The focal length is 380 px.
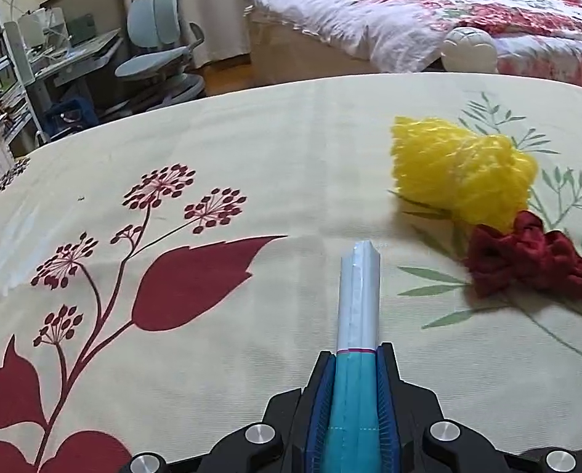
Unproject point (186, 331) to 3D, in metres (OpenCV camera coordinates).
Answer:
(-0.049, 0.042, 0.166)

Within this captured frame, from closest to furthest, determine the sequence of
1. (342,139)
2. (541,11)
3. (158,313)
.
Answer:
(158,313) < (342,139) < (541,11)

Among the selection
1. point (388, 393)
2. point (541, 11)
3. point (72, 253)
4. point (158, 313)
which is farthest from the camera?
point (541, 11)

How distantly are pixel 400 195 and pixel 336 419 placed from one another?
0.483 feet

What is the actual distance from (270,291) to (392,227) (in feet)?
0.23

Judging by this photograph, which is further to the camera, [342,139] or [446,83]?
[446,83]

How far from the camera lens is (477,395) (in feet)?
0.39

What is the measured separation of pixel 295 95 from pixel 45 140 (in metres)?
1.73

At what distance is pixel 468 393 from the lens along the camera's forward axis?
0.390ft

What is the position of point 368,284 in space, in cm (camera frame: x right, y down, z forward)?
(2.7, 1.6, 12.8)

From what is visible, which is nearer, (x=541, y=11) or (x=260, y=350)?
(x=260, y=350)

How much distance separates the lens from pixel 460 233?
0.587 feet

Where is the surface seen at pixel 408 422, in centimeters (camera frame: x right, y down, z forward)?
(2.5, 4.0, 7.2)

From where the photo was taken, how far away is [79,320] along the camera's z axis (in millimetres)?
184

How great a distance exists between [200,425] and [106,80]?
2.83 metres

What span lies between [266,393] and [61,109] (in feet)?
6.83

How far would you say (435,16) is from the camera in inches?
22.49

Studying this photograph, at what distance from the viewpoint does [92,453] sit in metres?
0.13

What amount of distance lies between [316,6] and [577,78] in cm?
72.1

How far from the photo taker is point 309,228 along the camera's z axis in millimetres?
201

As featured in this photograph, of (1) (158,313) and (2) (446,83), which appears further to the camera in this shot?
(2) (446,83)

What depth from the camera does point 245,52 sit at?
262.9 cm

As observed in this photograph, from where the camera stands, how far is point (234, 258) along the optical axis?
194 mm
